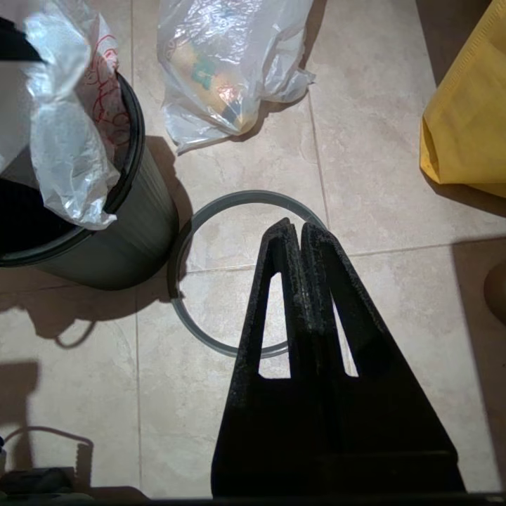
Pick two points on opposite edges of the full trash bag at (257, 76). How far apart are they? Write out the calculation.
Physical size ≈ 23.7 cm
Edge pixels: (164, 76), (313, 76)
Size in pixels = 313 - 164 = 149 px
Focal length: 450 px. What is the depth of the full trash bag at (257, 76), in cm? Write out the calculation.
Depth = focal length × physical size / size in pixels = 450 × 23.7 / 149 = 71.6 cm
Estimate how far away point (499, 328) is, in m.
0.635
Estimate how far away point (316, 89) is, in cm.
75.1
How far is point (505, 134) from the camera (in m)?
0.549
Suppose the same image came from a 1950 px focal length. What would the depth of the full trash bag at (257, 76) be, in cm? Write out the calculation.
Depth = focal length × physical size / size in pixels = 1950 × 23.7 / 149 = 310.2 cm
